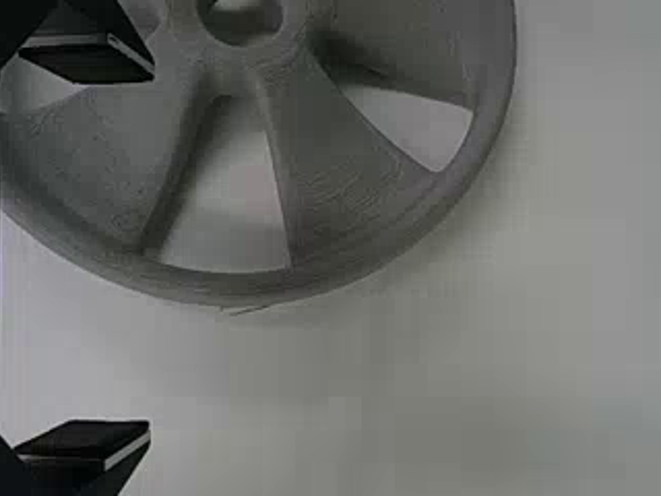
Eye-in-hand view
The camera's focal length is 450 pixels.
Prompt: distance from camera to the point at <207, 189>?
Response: 26.1 cm.

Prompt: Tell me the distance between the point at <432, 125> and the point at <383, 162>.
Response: 5.2 cm.

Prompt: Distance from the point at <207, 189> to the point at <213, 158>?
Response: 1.9 cm.

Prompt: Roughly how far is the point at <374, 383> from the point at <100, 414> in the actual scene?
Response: 14.9 cm.

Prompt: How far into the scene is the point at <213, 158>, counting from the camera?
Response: 26.4 cm.

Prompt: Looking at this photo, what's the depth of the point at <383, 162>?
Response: 25.0 cm.

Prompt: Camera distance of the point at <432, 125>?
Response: 27.6 cm.

